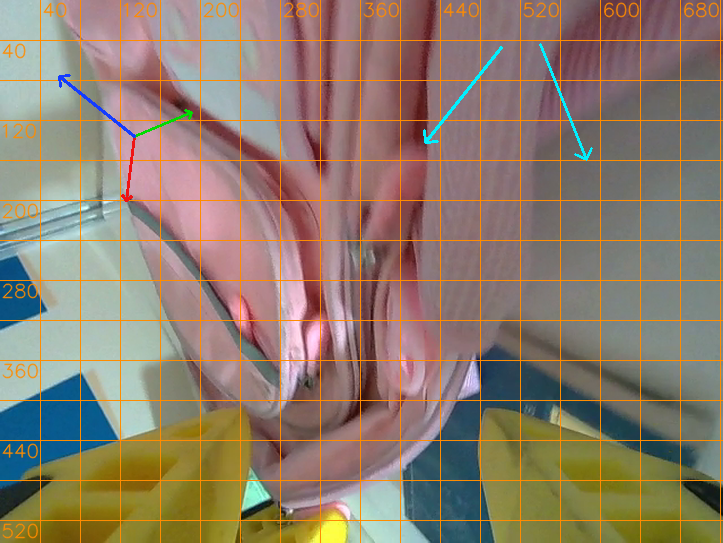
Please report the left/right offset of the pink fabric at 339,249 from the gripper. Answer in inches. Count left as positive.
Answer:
0.3
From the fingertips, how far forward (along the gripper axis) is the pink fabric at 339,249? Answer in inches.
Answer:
2.4
